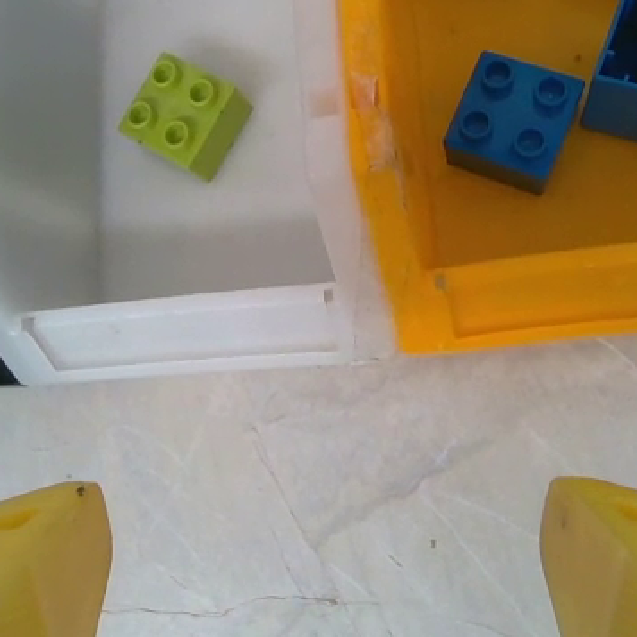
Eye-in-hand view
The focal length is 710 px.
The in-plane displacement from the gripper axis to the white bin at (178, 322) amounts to 4.0 cm to the left and 3.3 cm down.
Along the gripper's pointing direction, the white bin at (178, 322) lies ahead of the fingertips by 10.2 cm.
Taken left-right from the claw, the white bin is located 4.0 cm to the left.
